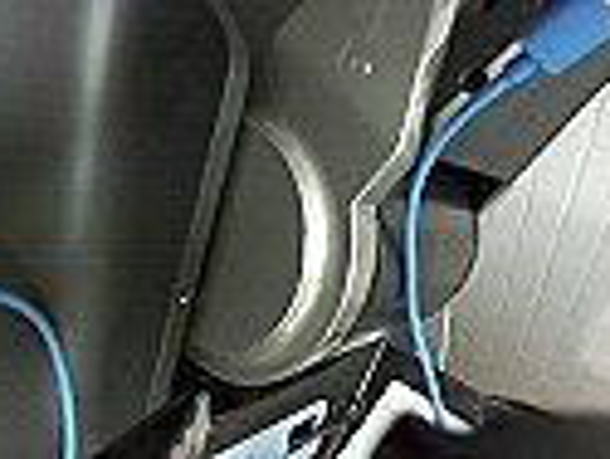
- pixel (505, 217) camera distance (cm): 116.0
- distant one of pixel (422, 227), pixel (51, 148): pixel (422, 227)
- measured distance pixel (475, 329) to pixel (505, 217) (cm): 50.5
